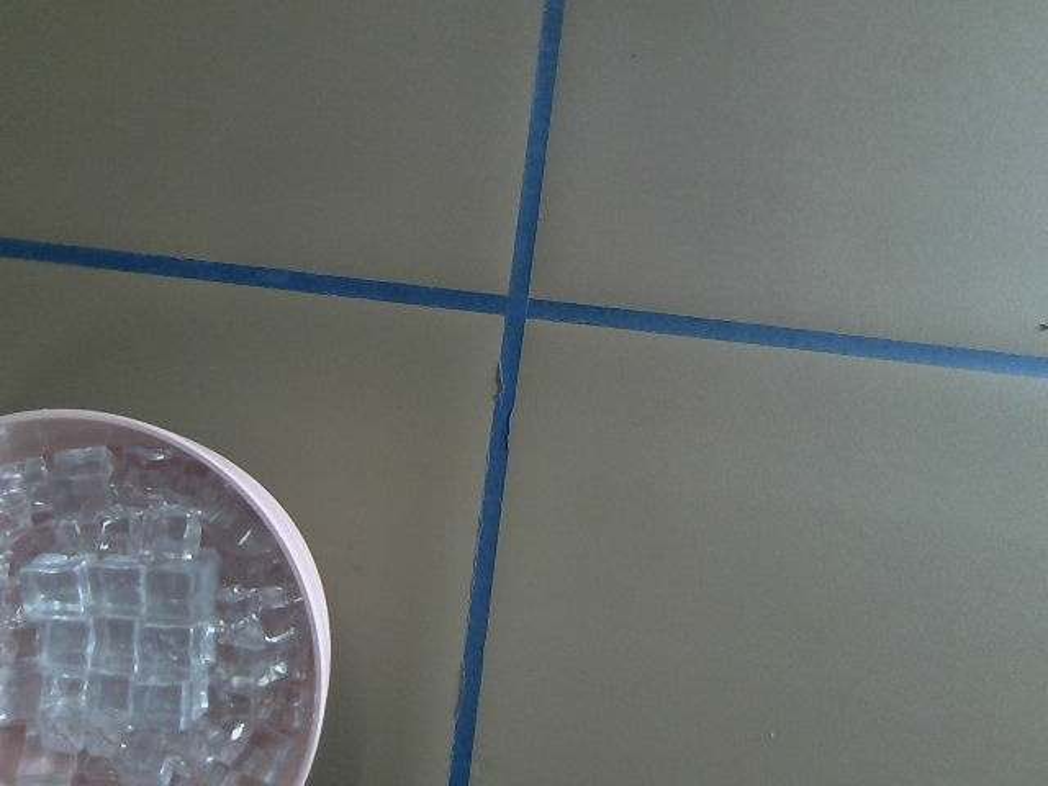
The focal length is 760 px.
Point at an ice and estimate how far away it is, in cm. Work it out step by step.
Position in the image: (49, 582)
Opposite edges: (48, 553), (53, 614)
Apparent span = sqrt((53 - 48)**2 + (614 - 553)**2) = 61 px
Real span ~ 2.6 cm
Depth = focal length * real span / apparent span = 760 * 2.6 / 61 = 32.4 cm
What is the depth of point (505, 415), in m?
0.381
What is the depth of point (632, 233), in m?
0.381
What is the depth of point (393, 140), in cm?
38.3
